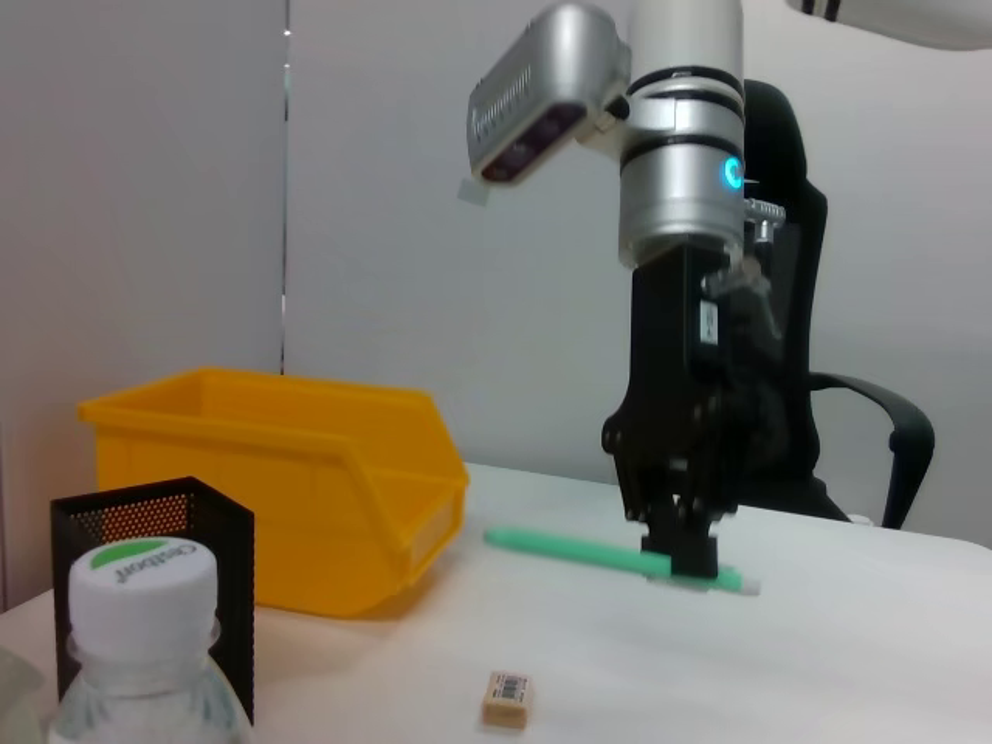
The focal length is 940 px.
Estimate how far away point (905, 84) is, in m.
2.186
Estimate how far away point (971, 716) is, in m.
0.509
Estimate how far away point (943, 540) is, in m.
0.767
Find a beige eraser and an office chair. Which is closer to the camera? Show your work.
Beige eraser: pixel (509, 696), depth ≈ 47.9 cm
Office chair: pixel (802, 341), depth ≈ 184.8 cm
Compare the depths: 47.9 < 184.8
Closer: beige eraser
